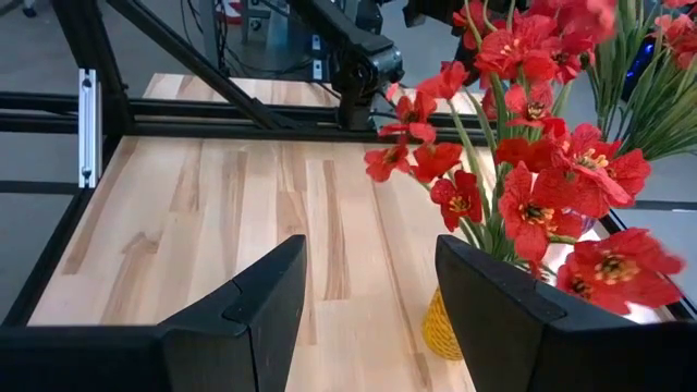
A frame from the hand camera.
Operator: Would moving the red-orange flower at (552, 222) leftward in the camera view bring it horizontally closer to the yellow vase at (437, 328)?
Robot: Yes
Operator: Scanning the photo from top to bottom, do you reach the yellow vase at (437, 328) before the red-orange flower at (552, 222)?
Robot: No
